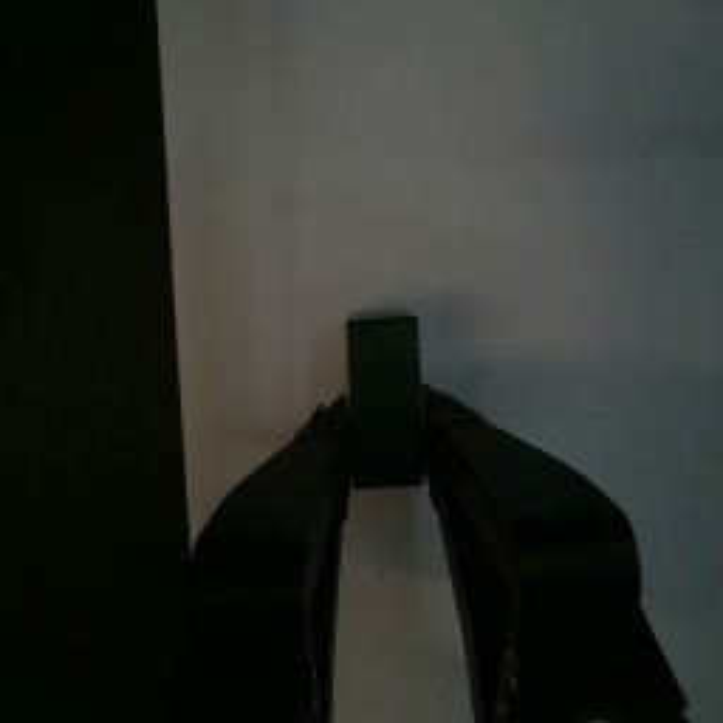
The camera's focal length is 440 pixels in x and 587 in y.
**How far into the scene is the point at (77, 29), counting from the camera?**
About 5.9 in.

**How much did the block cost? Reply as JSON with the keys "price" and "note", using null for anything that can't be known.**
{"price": null, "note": "The photo doesn't show what the block cost."}

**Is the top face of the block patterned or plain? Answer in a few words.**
It looks plain.

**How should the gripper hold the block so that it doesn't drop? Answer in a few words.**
Keep both jaws pressed on its sides.

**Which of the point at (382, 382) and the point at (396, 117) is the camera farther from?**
The point at (396, 117).

